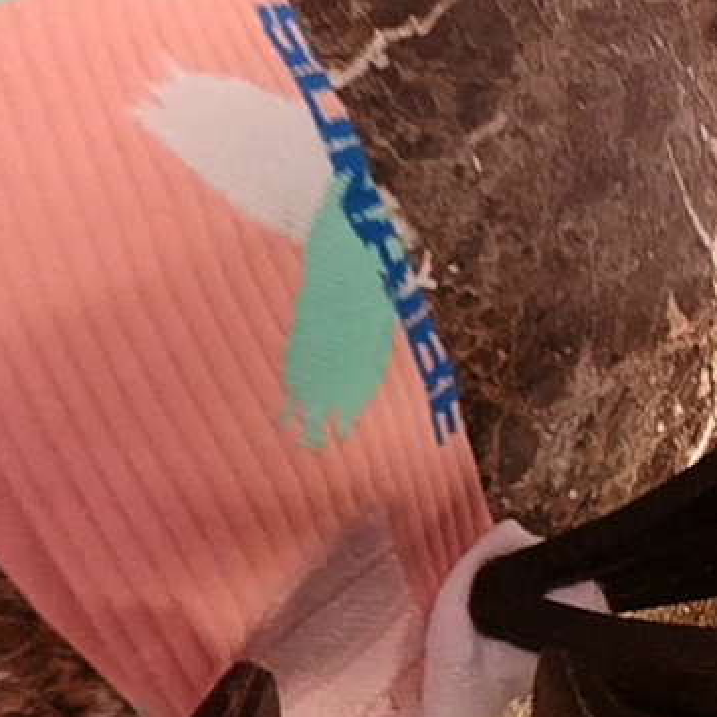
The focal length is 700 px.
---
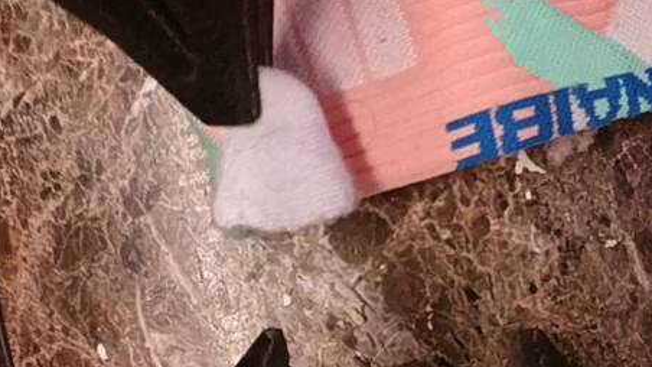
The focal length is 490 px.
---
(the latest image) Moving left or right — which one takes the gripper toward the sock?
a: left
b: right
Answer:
b
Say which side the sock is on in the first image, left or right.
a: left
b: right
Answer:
a
